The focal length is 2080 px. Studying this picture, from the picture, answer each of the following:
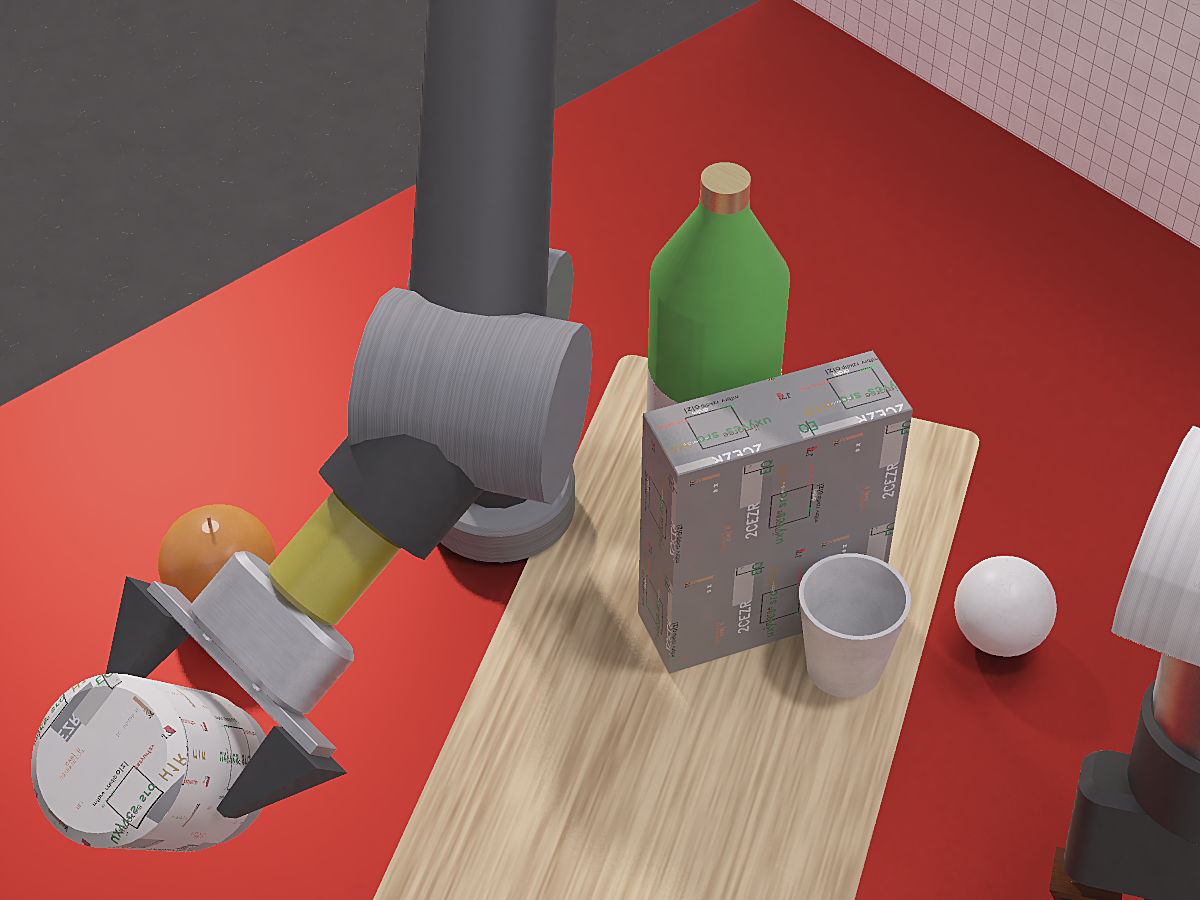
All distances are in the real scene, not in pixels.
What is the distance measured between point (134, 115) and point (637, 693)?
1910 mm

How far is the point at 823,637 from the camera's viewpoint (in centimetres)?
131.8

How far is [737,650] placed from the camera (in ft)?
4.56

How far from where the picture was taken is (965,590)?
136.9cm

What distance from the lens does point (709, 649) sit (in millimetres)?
1378

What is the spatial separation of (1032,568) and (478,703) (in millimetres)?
375

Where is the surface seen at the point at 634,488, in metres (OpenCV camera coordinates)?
(0.025, 0.028, 1.496)

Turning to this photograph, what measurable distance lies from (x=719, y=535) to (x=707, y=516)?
23mm

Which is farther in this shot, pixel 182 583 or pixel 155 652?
pixel 182 583

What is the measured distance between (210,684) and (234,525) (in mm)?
107

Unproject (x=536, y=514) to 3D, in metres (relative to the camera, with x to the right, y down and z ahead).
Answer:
(-0.044, 0.044, 1.432)

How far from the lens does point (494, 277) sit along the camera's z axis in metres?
0.92

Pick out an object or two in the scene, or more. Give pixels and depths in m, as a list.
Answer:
- cup [853, 610]: 1.382 m
- jar [142, 764]: 0.883 m

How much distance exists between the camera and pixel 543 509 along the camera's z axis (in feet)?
4.71

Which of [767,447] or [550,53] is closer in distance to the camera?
[550,53]

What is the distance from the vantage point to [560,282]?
1.32 m

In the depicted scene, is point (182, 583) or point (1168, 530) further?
point (182, 583)

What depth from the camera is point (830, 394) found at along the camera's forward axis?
1.29 metres
